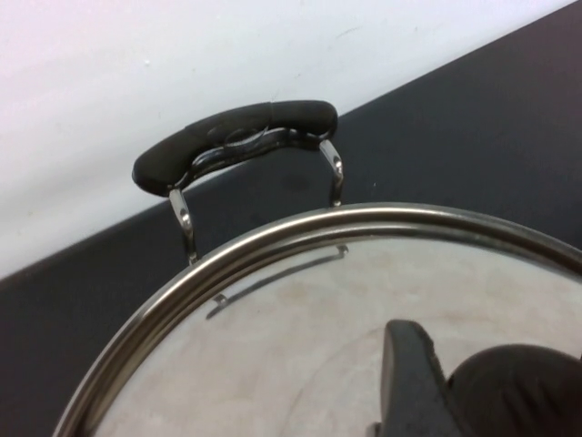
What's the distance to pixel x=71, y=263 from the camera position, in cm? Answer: Pixel x=71, y=263 sits about 37.5 cm away.
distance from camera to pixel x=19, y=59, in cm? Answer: Around 28.7 cm.
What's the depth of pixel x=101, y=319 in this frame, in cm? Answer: Estimated at 34.6 cm.
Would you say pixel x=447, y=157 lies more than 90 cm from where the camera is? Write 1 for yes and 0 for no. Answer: 0
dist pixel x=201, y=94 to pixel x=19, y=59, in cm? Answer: Straight line: 11.1 cm.
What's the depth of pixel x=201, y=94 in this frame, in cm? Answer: The camera is 36.1 cm from pixel x=201, y=94.
